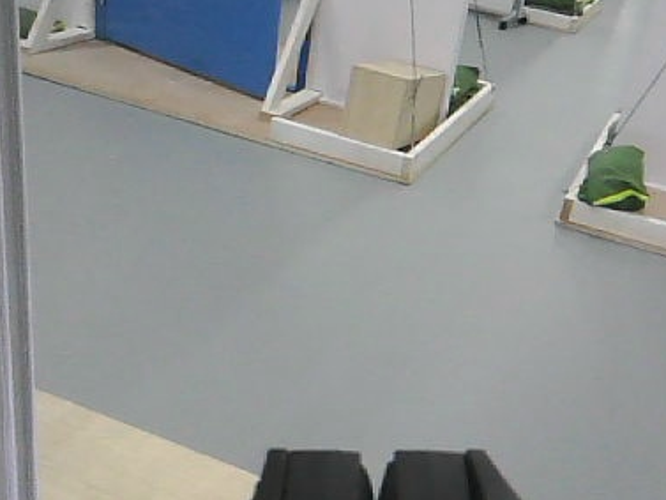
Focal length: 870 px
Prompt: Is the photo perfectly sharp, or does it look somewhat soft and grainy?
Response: It looks somewhat soft and grainy.

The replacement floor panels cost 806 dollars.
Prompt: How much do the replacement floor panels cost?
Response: 806 dollars

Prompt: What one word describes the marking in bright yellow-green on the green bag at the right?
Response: Stripe

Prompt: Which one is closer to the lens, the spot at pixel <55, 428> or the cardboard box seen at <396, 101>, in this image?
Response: spot at pixel <55, 428>

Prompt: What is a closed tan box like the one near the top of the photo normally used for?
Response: It is normally used for storing or shipping things.

